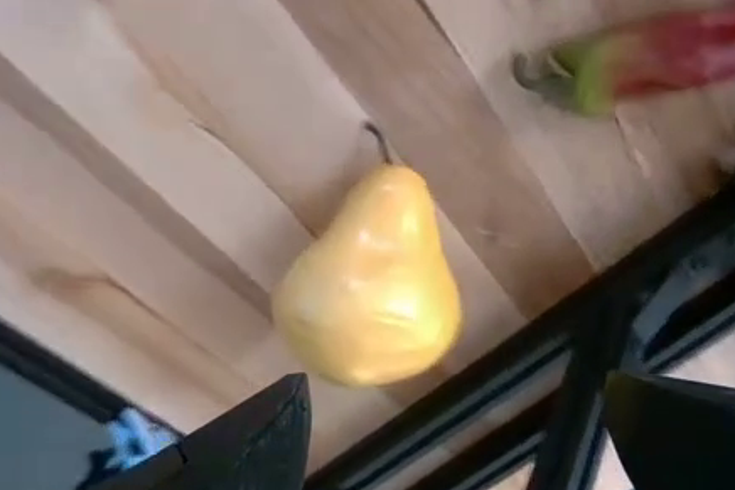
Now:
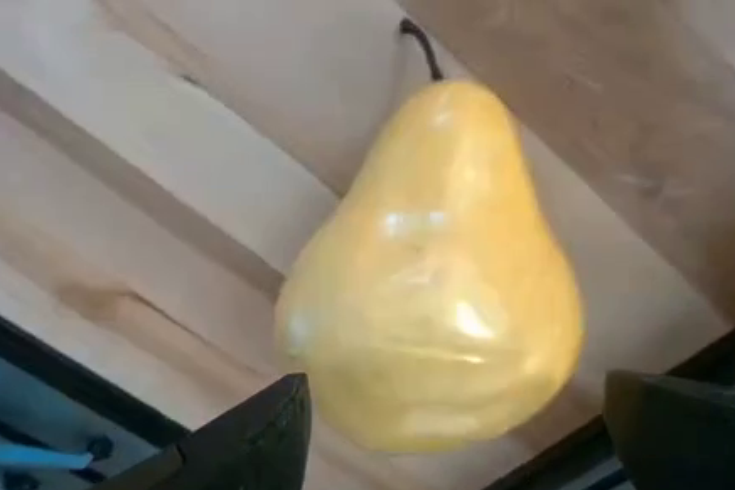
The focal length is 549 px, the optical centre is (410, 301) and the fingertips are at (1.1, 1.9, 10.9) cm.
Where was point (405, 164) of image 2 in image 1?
[375, 211]
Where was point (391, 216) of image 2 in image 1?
[361, 243]
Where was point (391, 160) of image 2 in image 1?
[362, 208]
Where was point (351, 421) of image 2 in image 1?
[332, 363]
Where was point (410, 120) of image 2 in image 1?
[373, 185]
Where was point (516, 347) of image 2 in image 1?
[426, 327]
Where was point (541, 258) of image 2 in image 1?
[441, 276]
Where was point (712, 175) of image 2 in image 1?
[524, 234]
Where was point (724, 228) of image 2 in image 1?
[528, 265]
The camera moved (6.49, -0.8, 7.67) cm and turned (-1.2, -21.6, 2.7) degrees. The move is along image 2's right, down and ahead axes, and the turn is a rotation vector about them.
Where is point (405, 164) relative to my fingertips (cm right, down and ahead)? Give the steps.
In image 1: (375, 211)
Lens distortion: small
With the camera's turn undone = (375, 211) rotated by (1.2, 21.6, -2.7) degrees = (583, 191)
Disparity in x = 583 - 405 = 178 px
Pixels from centre = 583 - 410 = 173 px
Depth = (focal length × move right - pixels from centre × move ahead) / disparity = (549 × 6.49 - 173 × 7.67) / 178 = (3563.01 - 1326.91) / 178 = 2236.1 / 178 = 12.6 cm
Right of the camera = (x - centre x) × depth / focal length = (405 - 410) × 12.6 / 549 = -0.1 cm
Down from the camera = (y - centre y) × depth / focal length = (164 - 301) × 12.6 / 549 = -3.1 cm
Offset = (right, down, depth) - fingertips = (-0.1, -3.1, 12.6) - (1.1, 1.9, 10.9) = (-1.2, -5.0, 1.7) cm
Would closing now pinch that exact spot? no
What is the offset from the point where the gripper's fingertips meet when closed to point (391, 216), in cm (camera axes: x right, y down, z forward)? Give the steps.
In image 1: (361, 243)
Lens distortion: small
With the camera's turn undone = (361, 243) rotated by (1.2, 21.6, -2.7) degrees = (570, 226)
Disparity in x = 570 - 391 = 179 px
Pixels from centre = 570 - 410 = 160 px
Depth = (focal length × move right - pixels from centre × move ahead) / disparity = (549 × 6.49 - 160 × 7.67) / 179 = (3563.01 - 1227.2) / 179 = 2335.81 / 179 = 13.0 cm
Right of the camera = (x - centre x) × depth / focal length = (391 - 410) × 13.0 / 549 = -0.4 cm
Down from the camera = (y - centre y) × depth / focal length = (216 - 301) × 13.0 / 549 = -2.0 cm
Offset = (right, down, depth) - fingertips = (-0.4, -2.0, 13.0) - (1.1, 1.9, 10.9) = (-1.5, -3.9, 2.1) cm
Would closing now pinch that exact spot? no
